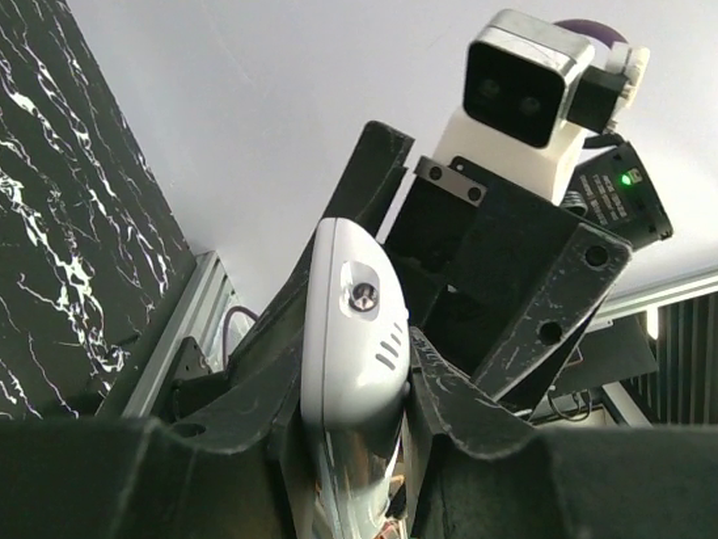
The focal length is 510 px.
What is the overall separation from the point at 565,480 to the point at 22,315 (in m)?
0.42

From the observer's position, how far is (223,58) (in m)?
0.66

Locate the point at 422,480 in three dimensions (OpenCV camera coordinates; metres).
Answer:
(0.008, 0.027, 0.065)

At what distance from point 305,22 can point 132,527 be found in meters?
0.70

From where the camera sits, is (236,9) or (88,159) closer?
(88,159)

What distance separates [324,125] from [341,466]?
0.66m

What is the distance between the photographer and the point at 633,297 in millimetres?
872

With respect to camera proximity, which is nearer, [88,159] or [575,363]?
[88,159]

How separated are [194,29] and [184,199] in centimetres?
23.1

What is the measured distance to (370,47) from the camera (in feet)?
2.18

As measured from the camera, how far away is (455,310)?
22.3 cm

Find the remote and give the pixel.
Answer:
[351,331]

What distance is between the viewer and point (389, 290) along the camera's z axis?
0.10m

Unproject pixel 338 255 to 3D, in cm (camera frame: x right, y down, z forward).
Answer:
(-0.4, -0.3, 9.8)

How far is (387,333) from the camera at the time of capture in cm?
9.3

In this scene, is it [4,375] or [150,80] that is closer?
[4,375]

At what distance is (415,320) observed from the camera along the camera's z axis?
225 mm

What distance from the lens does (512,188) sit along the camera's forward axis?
207 mm
